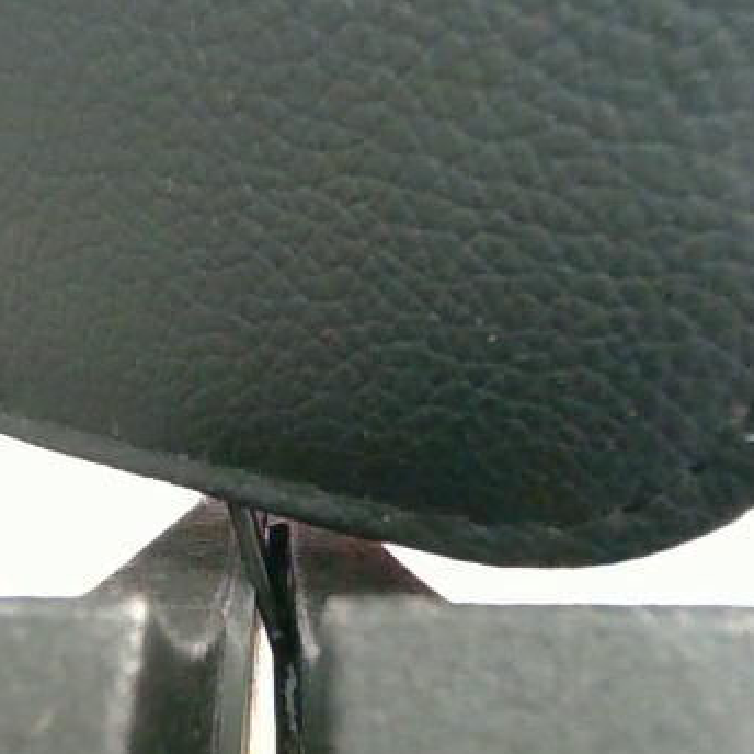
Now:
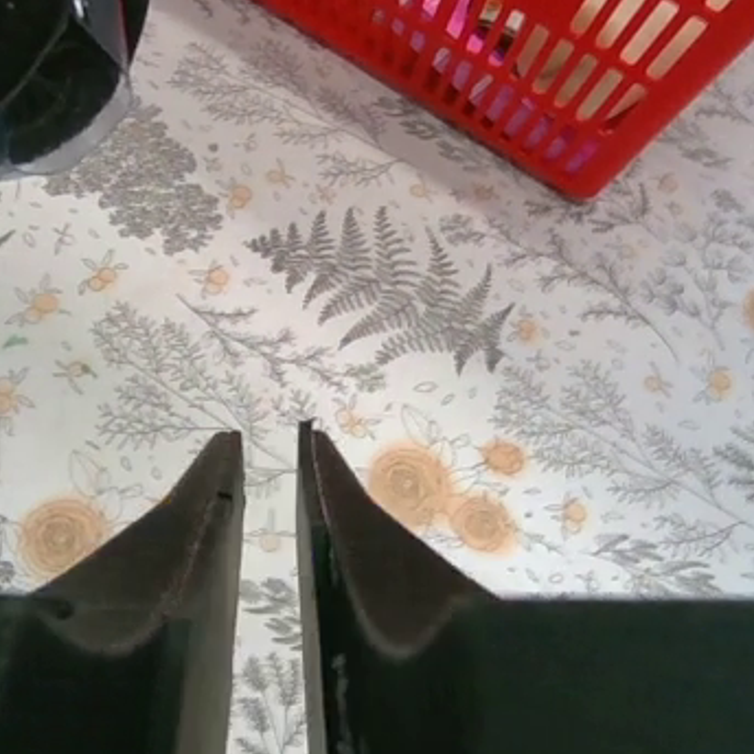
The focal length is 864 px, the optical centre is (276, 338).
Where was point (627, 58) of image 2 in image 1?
out of view
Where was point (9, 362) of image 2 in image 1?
hidden
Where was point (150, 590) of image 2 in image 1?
on the gripper
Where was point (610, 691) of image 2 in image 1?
on the gripper
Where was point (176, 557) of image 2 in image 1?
on the gripper
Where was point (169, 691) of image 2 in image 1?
on the gripper
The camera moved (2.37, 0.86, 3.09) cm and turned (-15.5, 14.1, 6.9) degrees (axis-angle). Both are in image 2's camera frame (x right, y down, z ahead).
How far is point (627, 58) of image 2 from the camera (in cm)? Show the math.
Match in image 1: out of view, so can't triangulate
Depth ~ 43.2 cm
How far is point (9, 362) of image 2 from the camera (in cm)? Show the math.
Match in image 1: hidden, so can't triangulate
Depth ~ 44.0 cm
